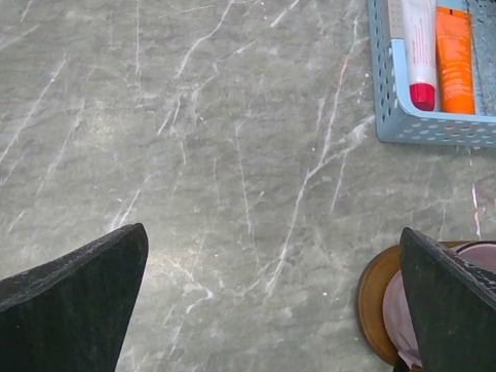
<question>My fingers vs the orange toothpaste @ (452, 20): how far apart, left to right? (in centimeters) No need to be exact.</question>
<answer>17 cm to the right</answer>
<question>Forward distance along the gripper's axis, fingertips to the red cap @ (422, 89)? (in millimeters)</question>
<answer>240 mm</answer>
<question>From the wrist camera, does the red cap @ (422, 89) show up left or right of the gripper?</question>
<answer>Right</answer>
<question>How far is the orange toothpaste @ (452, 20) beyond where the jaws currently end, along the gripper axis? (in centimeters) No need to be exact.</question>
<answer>34 cm</answer>
